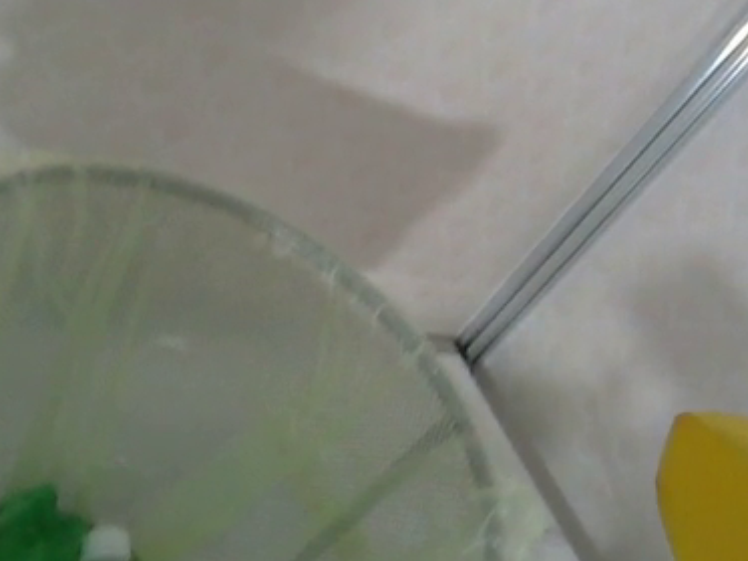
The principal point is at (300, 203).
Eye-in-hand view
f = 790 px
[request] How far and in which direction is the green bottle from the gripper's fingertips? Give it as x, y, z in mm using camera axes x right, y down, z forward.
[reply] (-168, 175, 369)
